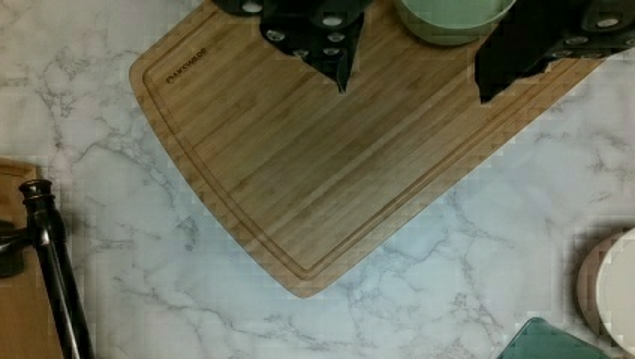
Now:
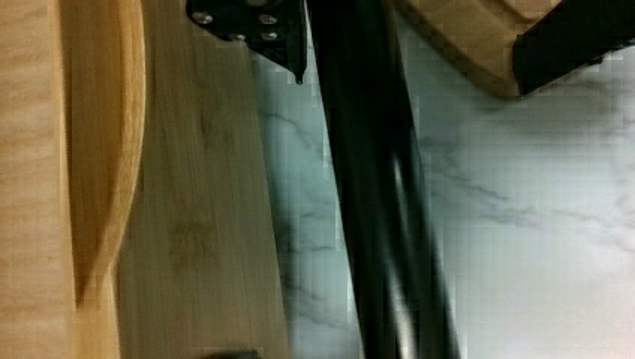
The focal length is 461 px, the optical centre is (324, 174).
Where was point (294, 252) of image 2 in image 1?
out of view
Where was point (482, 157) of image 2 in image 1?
[303, 321]
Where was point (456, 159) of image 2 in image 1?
[292, 323]
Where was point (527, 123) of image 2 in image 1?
[319, 304]
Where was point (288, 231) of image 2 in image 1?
out of view
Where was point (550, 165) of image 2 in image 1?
[329, 322]
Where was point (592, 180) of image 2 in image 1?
[346, 326]
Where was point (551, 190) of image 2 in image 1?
[331, 333]
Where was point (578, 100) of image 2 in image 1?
[337, 293]
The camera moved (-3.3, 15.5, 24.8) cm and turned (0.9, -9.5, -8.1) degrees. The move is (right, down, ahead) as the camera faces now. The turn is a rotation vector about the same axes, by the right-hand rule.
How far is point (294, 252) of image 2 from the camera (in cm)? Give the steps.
Same point in image 1: out of view, so can't triangulate
Depth ≈ 20.6 cm
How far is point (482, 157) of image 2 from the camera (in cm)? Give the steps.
Same point in image 1: (303, 321)
Lens distortion: small
With the camera's turn undone = (303, 321) rotated by (-0.9, 9.5, 8.1) degrees = (358, 330)
Shift in y = 330 − 157 = 173 px
Pixels from centre = 330 − 174 = 156 px
Depth = (focal length × move down − pixels from centre × move ahead) / shift = (461 × 15.5 − 156 × 24.8) / 173 = (7145.5 − 3868.8) / 173 = 3276.7 / 173 = 18.9 cm
